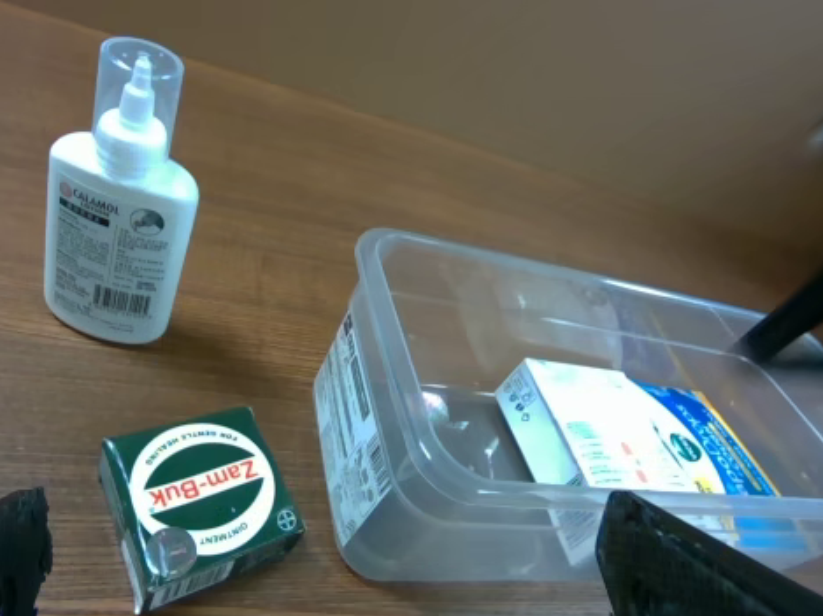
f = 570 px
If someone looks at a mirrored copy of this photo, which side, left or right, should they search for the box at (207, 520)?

right

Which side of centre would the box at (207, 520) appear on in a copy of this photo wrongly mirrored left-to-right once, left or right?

right

